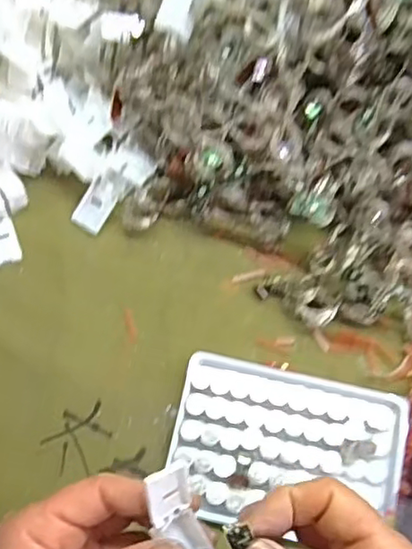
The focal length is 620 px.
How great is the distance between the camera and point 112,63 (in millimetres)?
411

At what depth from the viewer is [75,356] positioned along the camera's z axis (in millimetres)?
363

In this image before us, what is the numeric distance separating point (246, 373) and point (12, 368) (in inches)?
5.43

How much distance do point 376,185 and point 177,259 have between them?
124mm

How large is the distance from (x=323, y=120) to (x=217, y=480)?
21.8 centimetres

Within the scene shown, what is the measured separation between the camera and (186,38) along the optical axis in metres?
0.390

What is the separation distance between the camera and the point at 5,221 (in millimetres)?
394

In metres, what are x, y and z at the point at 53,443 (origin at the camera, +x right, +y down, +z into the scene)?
(-0.087, 0.097, 0.337)

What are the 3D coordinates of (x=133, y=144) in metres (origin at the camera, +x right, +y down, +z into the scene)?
(-0.046, -0.077, 0.414)

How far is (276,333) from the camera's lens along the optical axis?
378 mm

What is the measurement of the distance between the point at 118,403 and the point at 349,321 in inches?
5.92

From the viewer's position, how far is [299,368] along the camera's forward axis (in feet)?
1.206

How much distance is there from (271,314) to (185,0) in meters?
0.183

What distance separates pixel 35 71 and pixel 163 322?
0.174 meters

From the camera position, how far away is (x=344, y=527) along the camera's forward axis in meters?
0.229

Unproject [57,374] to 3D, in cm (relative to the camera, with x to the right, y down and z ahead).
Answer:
(-8.8, 6.0, 35.7)

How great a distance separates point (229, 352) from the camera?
369 millimetres

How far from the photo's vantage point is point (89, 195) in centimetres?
40.0
